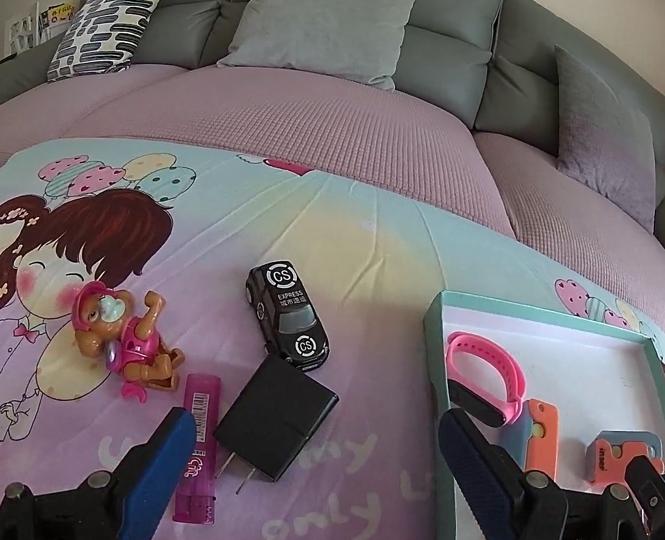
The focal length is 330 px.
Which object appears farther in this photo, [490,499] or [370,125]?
[370,125]

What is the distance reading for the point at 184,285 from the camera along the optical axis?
0.664 ft

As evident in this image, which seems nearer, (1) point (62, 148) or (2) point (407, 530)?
(2) point (407, 530)

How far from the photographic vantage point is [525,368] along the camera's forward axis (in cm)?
20.6

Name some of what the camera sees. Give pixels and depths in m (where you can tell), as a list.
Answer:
- printed cloth (360, 253): 0.252 m
- black charger (277, 417): 0.137 m
- purple lighter (197, 450)
- tray (435, 361): 0.180 m
- black toy car (287, 315): 0.176 m

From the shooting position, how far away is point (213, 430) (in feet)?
0.466

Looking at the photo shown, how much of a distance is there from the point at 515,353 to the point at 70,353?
30.8cm

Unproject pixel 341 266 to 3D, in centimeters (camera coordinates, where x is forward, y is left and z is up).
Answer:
(24.0, -0.6, 0.2)

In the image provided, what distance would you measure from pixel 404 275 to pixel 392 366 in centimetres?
7.8

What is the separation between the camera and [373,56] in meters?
0.621

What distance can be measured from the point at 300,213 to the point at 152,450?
0.223m

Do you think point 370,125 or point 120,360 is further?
point 370,125

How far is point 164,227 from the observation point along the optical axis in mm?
235

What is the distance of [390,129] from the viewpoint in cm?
47.2

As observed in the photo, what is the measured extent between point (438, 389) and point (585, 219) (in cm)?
50.5

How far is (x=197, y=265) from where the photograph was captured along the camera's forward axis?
216mm

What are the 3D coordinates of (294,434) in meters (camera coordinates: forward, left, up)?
(0.133, 0.016, -0.072)

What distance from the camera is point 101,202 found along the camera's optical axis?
243 millimetres
